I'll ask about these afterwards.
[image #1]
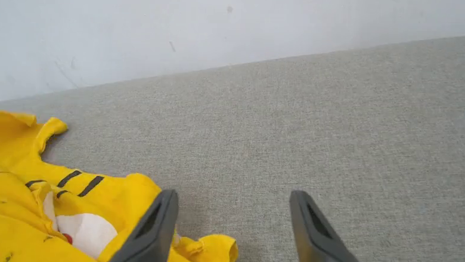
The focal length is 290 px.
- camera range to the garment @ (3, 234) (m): 0.206
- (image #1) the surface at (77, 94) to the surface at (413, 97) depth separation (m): 0.178
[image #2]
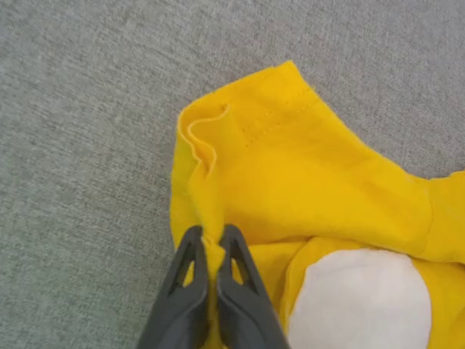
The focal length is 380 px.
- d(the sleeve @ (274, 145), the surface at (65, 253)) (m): 0.078
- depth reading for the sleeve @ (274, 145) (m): 0.137
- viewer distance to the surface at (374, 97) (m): 0.173
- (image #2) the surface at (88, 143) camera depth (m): 0.120
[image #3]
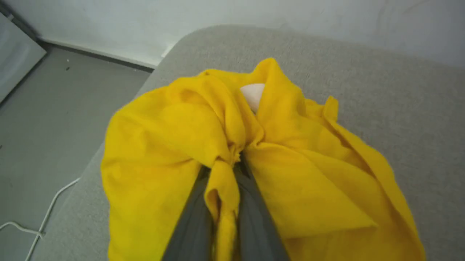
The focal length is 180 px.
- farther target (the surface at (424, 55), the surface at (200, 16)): surface at (200, 16)
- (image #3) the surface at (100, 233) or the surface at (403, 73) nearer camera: surface at (100, 233)
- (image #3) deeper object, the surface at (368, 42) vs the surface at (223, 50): surface at (368, 42)
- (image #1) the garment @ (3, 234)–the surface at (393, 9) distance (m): 0.590
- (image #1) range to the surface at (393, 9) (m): 0.499
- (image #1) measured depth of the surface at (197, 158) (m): 0.281
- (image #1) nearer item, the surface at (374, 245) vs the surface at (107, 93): surface at (374, 245)
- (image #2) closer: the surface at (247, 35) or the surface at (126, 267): surface at (126, 267)
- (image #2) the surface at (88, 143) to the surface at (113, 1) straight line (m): 0.052
